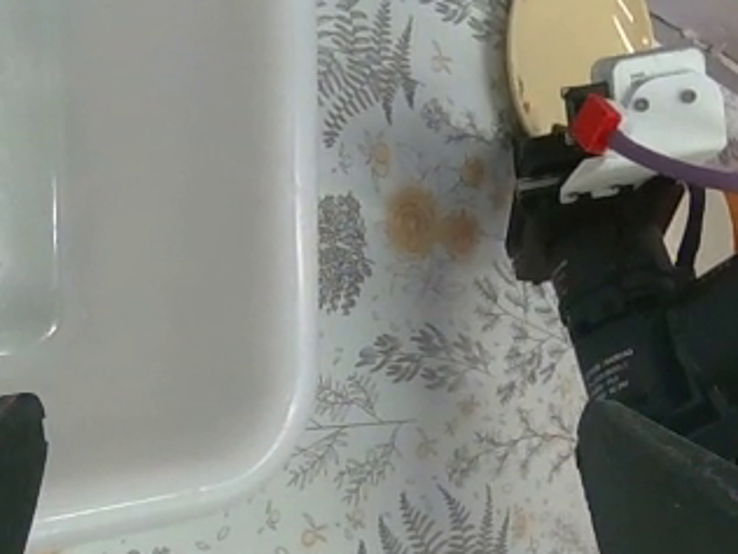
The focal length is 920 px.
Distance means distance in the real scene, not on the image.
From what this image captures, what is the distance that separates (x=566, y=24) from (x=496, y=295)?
6.96 inches

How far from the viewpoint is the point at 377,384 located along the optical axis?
1.615 ft

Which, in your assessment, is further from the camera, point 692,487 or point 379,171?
point 379,171

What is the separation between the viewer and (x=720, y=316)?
1.186ft

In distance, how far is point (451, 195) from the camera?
0.53 m

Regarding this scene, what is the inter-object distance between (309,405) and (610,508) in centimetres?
17.2

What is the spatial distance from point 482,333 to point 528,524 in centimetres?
13.4

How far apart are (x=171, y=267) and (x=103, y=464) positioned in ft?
0.28

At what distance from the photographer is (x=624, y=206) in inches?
16.86

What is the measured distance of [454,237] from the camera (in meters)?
0.53

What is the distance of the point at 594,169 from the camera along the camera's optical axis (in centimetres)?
41.0

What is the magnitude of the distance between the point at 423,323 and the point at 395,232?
55 mm

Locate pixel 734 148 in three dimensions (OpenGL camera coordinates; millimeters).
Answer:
(289, 101, -743)

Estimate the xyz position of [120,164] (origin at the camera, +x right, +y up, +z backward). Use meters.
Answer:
(-0.093, 0.042, -0.339)

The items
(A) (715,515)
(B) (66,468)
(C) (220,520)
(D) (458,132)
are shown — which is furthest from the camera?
(D) (458,132)

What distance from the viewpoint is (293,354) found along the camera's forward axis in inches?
11.54

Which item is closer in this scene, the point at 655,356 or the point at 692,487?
the point at 692,487

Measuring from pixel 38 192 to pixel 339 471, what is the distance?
0.21m

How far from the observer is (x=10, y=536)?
5.18 inches

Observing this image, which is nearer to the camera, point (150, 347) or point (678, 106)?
point (150, 347)

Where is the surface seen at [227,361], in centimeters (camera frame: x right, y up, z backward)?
(-4.7, -2.8, -29.9)

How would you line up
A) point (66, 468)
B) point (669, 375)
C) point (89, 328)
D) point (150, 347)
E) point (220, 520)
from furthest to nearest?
1. point (220, 520)
2. point (669, 375)
3. point (89, 328)
4. point (150, 347)
5. point (66, 468)

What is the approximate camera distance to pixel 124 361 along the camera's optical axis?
0.34 metres
